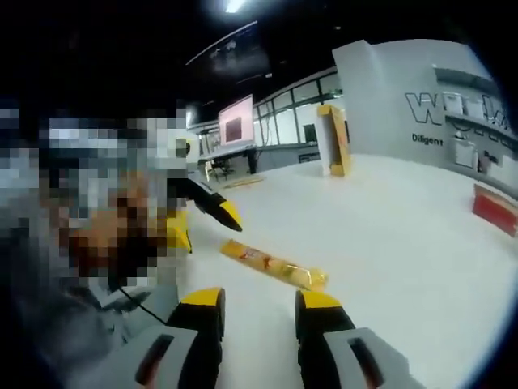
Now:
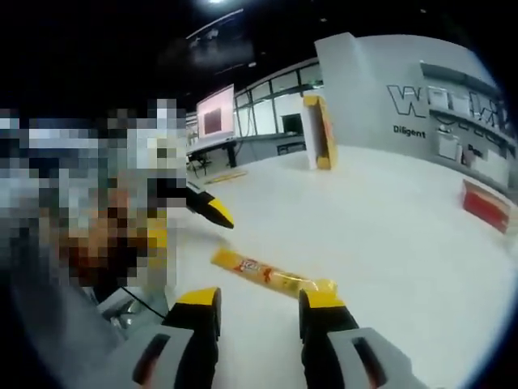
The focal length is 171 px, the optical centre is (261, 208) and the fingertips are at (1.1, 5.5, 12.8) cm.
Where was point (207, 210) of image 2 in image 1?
[218, 211]
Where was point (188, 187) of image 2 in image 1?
[201, 187]
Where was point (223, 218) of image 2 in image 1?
[232, 220]
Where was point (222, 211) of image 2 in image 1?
[231, 213]
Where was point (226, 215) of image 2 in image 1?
[235, 218]
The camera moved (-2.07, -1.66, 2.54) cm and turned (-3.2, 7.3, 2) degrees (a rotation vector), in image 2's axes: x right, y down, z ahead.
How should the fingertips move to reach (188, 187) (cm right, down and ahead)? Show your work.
In image 1: (201, 187)
Lens distortion: too large to triangulate
Depth by eye ≈ 23.5 cm
Right of the camera ≈ -10.7 cm
Down from the camera ≈ -3.1 cm
From the fingertips = (right, down, depth) - fingertips = (-10.7, -3.1, 23.5) - (1.1, 5.5, 12.8) = (-11.8, -8.6, 10.7) cm
Between the fingers? no
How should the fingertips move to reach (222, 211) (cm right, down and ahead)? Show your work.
In image 1: (231, 213)
Lens distortion: too large to triangulate
Depth by eye ≈ 22.7 cm
Right of the camera ≈ -5.3 cm
Down from the camera ≈ 0.5 cm
From the fingertips = (right, down, depth) - fingertips = (-5.3, 0.5, 22.7) - (1.1, 5.5, 12.8) = (-6.4, -5.0, 9.9) cm
Between the fingers? no
